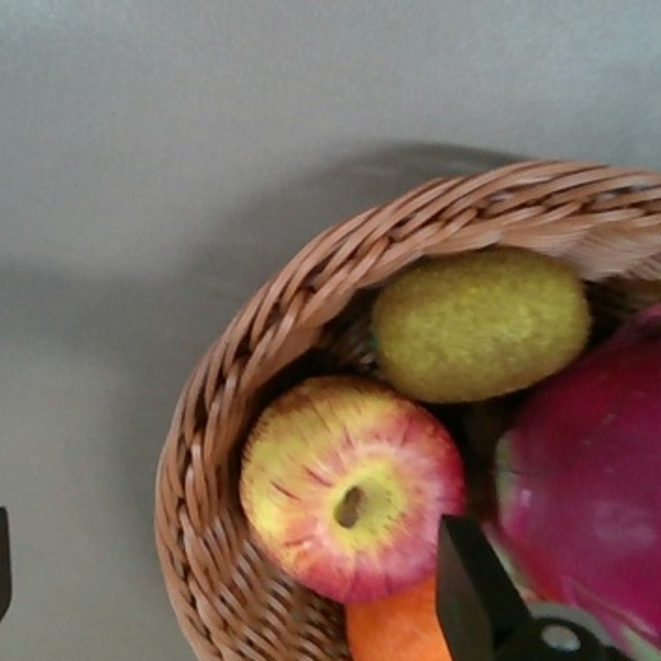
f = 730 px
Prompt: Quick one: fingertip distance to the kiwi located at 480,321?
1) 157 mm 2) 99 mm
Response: 2)

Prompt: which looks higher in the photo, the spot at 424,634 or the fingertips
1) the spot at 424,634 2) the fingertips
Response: 2)

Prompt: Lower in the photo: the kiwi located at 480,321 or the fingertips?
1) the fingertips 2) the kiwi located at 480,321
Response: 1)

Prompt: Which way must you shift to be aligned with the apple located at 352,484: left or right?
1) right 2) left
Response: 1)

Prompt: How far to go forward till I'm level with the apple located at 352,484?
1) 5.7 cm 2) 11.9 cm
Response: 1)

